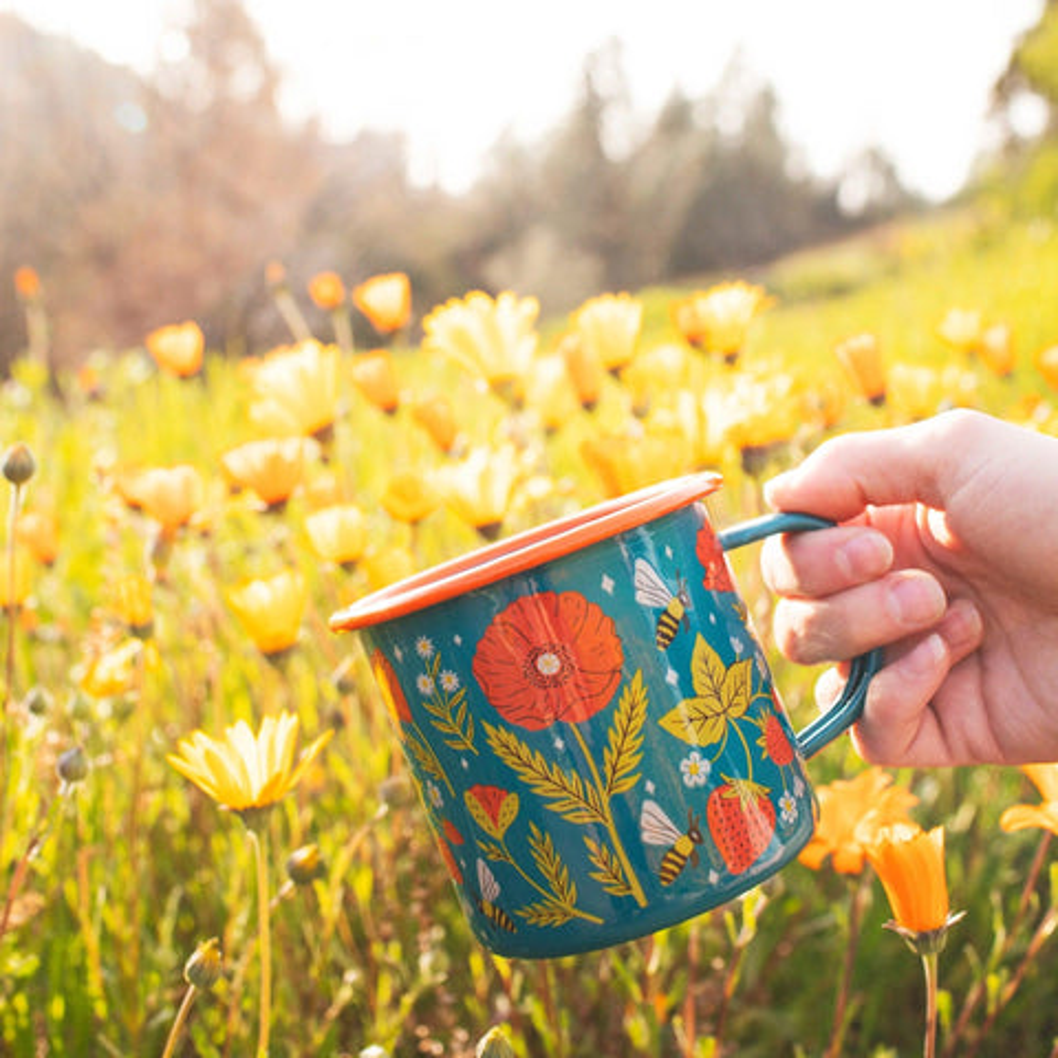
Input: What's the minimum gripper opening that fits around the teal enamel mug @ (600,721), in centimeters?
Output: 9.0 centimeters or so.
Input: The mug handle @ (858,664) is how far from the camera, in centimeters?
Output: Somewhere near 44.0 centimeters.
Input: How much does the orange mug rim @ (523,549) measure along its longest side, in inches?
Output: My estimate is 3.5 inches.
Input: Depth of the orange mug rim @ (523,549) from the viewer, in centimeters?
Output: Roughly 36.5 centimeters from the viewpoint.
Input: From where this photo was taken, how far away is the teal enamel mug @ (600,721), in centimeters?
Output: It's roughly 36.9 centimeters from the lens.
